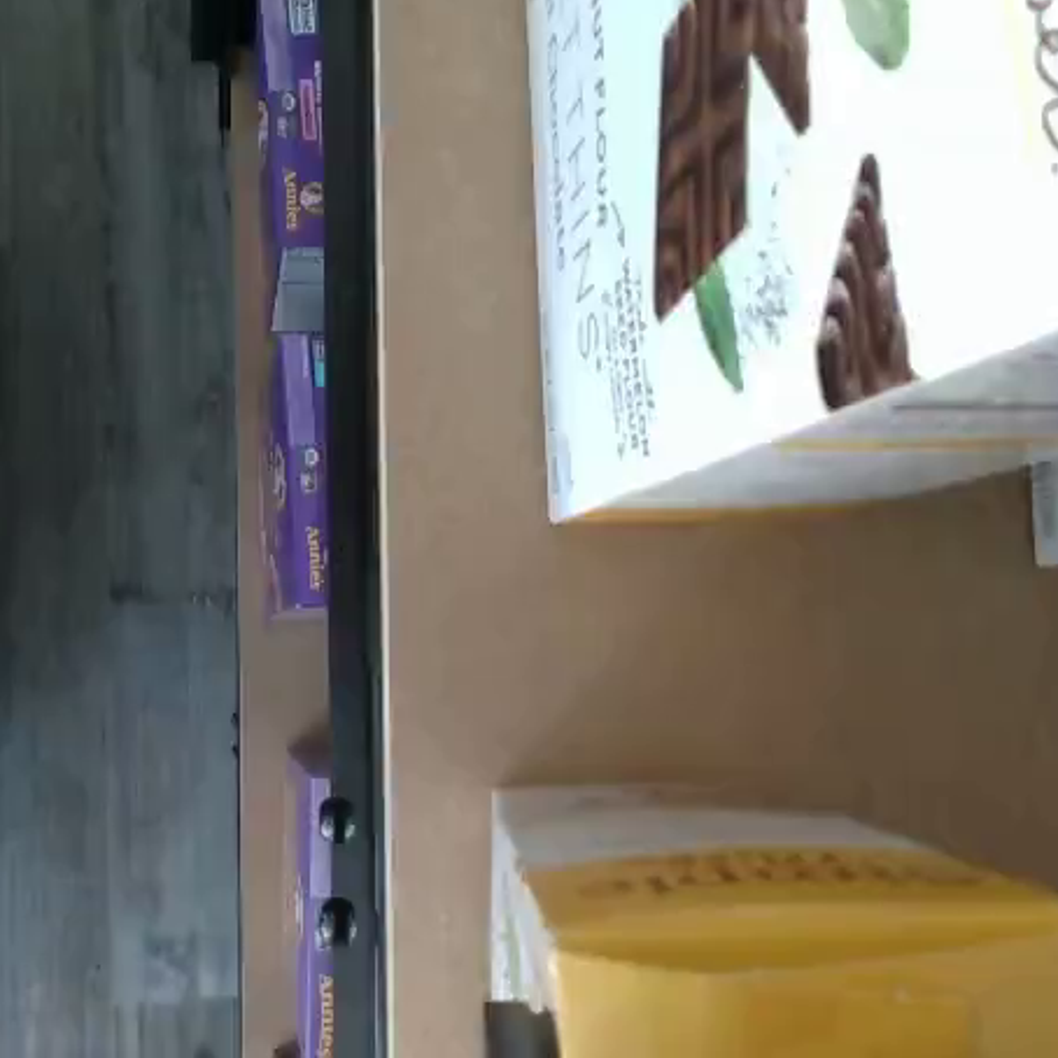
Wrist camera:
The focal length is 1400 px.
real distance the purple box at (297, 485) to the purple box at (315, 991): 24.7 centimetres
